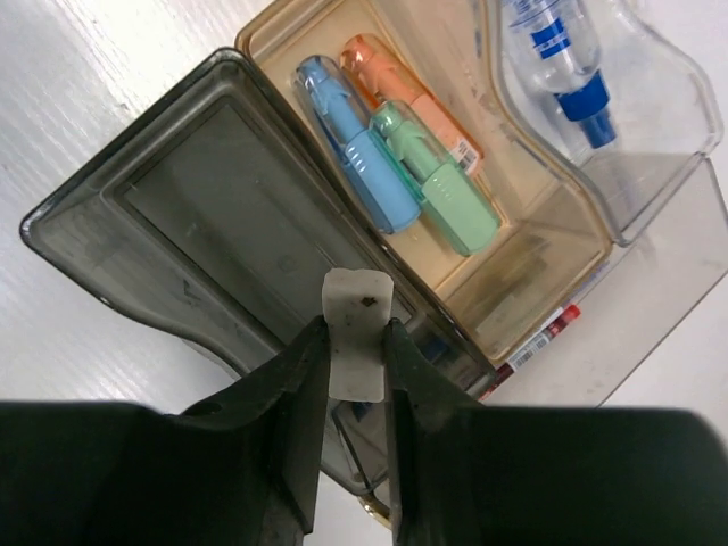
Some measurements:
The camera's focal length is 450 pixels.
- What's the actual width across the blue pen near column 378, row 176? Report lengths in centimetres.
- About 1.9 centimetres.
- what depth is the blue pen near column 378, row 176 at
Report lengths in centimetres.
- 20.0 centimetres.
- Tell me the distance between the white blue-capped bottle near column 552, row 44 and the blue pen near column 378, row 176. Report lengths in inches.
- Straight line: 3.9 inches.
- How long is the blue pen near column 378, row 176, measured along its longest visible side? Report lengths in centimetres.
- About 8.5 centimetres, I think.
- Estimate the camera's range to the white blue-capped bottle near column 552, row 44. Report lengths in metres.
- Its depth is about 0.201 metres.
